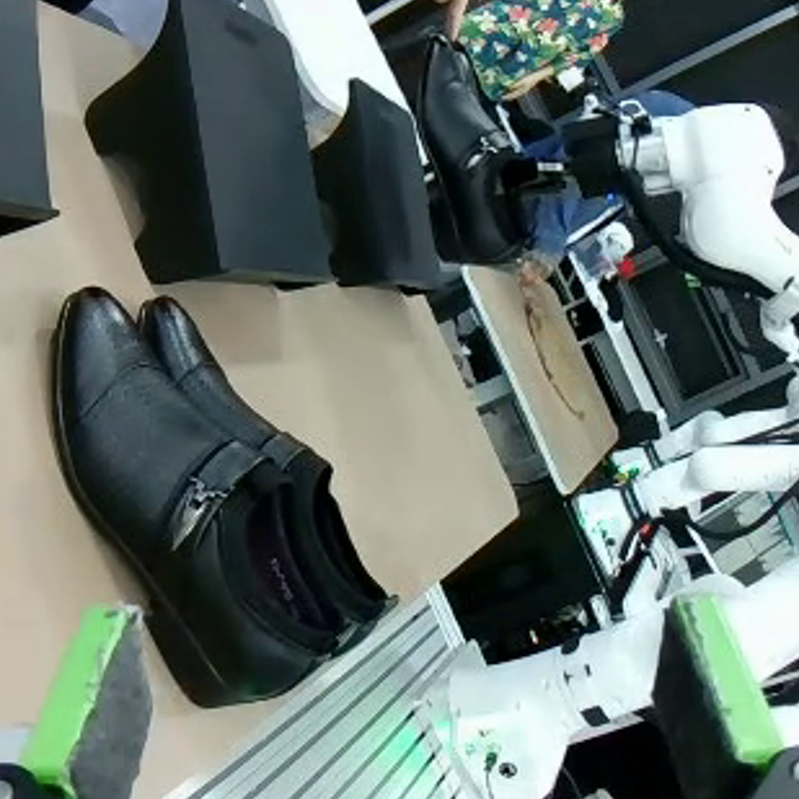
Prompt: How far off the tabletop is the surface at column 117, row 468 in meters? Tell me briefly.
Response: Its height is 0.034 m.

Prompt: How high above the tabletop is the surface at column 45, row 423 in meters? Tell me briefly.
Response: Its height is 0.000 m.

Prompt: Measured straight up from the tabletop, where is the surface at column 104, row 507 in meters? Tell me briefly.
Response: It's 0.018 m up.

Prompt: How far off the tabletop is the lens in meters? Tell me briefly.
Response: It's 0.352 m up.

